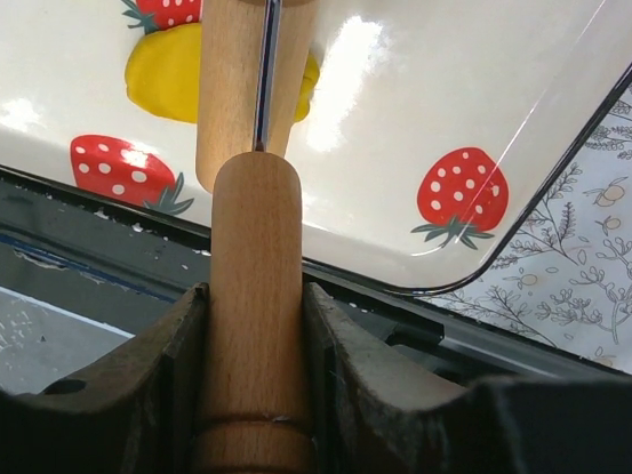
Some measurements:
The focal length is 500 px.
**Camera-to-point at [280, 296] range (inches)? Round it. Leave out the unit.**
5

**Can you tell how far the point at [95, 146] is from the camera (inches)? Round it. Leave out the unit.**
11

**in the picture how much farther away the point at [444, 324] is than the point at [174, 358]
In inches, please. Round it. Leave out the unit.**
10

